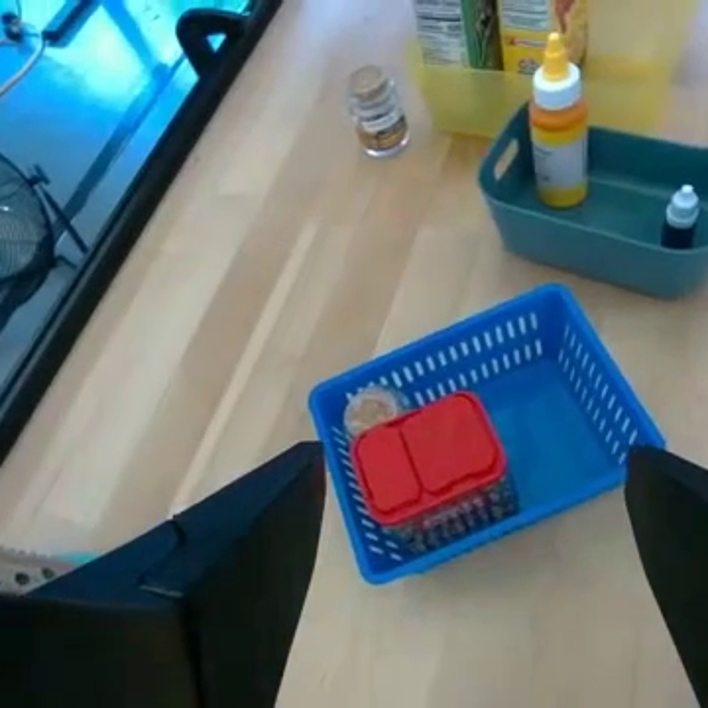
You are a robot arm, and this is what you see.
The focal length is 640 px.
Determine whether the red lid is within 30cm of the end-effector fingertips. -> yes
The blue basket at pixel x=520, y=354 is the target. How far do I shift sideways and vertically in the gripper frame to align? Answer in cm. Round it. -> 5cm right; 7cm down
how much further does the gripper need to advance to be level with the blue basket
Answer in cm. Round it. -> 26cm
